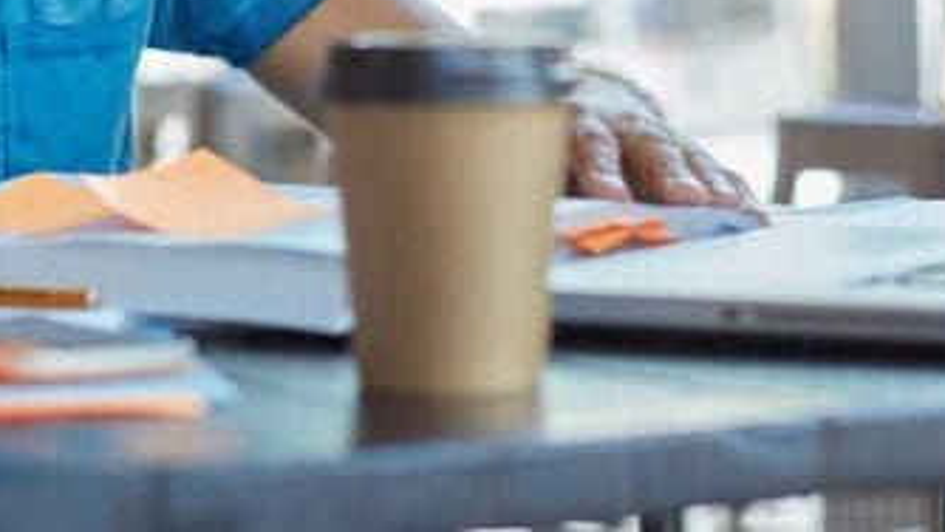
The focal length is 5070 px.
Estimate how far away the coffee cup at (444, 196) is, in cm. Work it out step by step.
Endpoints: (444, 35), (444, 403)
Real size: about 12.0 cm
Size in the image = 403 - 35 = 368 px
Depth = focal length * real size / size in the image = 5070 * 12.0 / 368 = 165.3 cm
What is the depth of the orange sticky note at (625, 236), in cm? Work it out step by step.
Endpoints: (563, 244), (670, 225)
Real size: about 4.3 cm
Size in the image = sqrt((670 - 563)^2 + (244 - 225)^2) = 109 px
Depth = focal length * real size / size in the image = 5070 * 4.3 / 109 = 200.0 cm
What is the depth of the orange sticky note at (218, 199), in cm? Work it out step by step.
Endpoints: (116, 215), (325, 205)
Real size: about 8.0 cm
Size in the image = sqrt((325 - 116)^2 + (215 - 205)^2) = 209 px
Depth = focal length * real size / size in the image = 5070 * 8.0 / 209 = 194.1 cm
